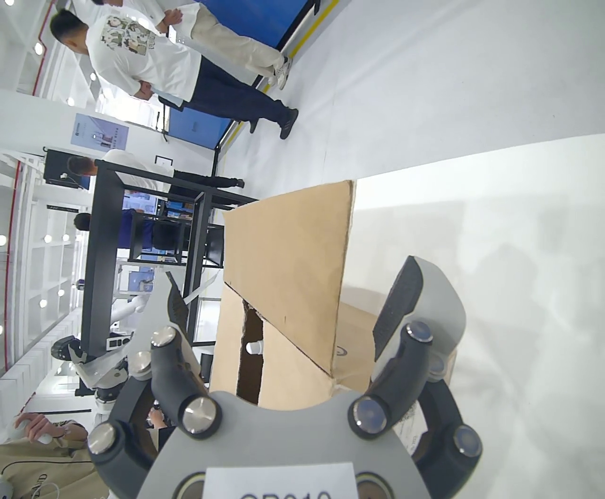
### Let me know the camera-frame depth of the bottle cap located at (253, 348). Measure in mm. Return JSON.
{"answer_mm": 296}

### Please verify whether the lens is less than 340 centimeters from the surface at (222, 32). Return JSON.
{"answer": true}

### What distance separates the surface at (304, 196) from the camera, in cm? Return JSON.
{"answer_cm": 16.0}

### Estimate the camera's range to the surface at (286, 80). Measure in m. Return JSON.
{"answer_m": 1.798}

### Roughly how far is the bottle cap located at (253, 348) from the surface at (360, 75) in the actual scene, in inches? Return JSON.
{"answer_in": 53.4}

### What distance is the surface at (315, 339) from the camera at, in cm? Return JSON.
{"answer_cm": 15.0}

